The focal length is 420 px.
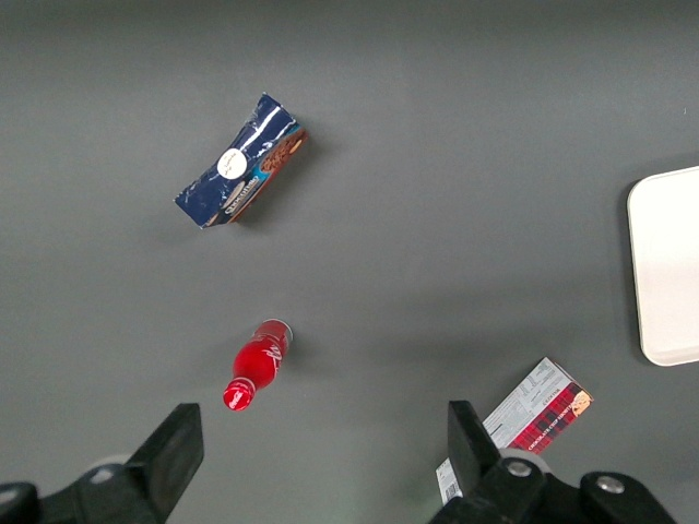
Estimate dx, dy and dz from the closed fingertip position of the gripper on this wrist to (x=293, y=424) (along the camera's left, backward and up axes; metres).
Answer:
(0.076, -0.463, -0.179)

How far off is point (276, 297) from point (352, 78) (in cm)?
30.8

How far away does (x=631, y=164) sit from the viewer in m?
0.553

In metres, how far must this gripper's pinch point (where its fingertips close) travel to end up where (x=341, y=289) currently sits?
0.428

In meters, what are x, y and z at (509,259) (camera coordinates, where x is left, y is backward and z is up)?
(-0.215, -0.579, 0.012)

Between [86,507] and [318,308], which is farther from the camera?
[318,308]

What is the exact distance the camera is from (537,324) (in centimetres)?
59.4

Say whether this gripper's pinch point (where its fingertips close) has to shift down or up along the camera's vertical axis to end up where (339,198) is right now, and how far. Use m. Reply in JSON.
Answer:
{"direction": "up", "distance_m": 0.146}

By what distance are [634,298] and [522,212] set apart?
0.660ft

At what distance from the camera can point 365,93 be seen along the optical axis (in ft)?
1.781

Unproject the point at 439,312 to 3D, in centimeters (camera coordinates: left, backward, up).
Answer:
(-12.2, -59.4, -6.3)

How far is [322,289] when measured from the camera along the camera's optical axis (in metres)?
0.591

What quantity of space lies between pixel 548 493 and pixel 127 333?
2.053ft

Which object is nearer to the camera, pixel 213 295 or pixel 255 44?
pixel 255 44

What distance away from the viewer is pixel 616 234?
0.569 meters

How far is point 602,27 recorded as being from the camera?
20.65 inches

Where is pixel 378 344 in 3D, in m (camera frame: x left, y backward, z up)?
(-0.037, -0.604, -0.109)

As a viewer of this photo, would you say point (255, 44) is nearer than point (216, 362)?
Yes

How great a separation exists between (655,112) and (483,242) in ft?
0.888

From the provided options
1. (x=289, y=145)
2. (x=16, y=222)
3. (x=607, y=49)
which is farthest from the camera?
(x=16, y=222)

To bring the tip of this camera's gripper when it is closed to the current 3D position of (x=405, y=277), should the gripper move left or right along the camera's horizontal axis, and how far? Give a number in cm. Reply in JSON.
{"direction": "right", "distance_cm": 8.5}

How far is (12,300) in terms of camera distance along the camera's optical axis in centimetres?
59.7

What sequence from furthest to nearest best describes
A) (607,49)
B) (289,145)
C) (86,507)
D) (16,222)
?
1. (16,222)
2. (607,49)
3. (289,145)
4. (86,507)

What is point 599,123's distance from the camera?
0.545m

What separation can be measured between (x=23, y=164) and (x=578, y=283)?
2.523 feet

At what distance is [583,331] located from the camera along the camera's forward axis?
594mm

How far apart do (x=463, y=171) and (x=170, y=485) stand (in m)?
0.516
